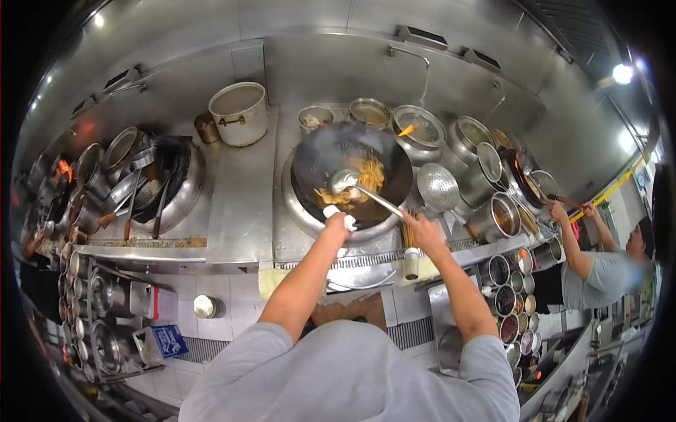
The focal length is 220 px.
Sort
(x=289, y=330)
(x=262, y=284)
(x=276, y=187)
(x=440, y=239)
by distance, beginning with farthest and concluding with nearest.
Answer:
(x=276, y=187) → (x=262, y=284) → (x=440, y=239) → (x=289, y=330)

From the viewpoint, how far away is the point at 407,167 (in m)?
0.793

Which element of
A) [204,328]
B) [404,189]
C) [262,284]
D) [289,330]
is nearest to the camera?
[289,330]

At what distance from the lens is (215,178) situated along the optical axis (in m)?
0.908

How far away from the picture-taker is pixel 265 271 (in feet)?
2.362

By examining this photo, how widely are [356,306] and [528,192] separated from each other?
4.927ft

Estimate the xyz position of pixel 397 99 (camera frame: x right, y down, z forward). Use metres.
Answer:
(0.330, -0.655, 1.116)

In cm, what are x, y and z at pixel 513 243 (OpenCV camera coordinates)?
(100.2, 18.9, 94.7)

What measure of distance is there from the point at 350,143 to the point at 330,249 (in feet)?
1.870

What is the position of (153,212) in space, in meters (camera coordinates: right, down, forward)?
(-0.849, 0.004, 0.699)

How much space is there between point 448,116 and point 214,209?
5.721 feet

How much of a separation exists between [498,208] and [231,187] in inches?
51.38

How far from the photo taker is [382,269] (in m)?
0.783

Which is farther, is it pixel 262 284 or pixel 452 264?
pixel 262 284

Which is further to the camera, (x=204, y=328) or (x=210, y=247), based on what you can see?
(x=204, y=328)

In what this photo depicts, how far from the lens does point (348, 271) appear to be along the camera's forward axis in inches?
32.65

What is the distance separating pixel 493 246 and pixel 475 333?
2.433 ft

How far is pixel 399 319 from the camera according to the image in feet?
4.871

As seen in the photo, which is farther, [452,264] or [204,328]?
[204,328]

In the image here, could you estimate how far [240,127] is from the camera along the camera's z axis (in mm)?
851

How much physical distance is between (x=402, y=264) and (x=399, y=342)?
111.1 centimetres

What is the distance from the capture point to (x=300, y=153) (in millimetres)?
748

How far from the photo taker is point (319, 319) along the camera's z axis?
4.532 ft
